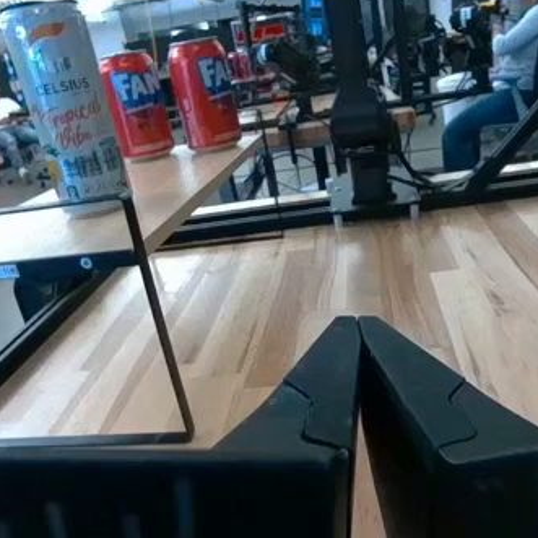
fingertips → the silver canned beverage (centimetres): 39.3
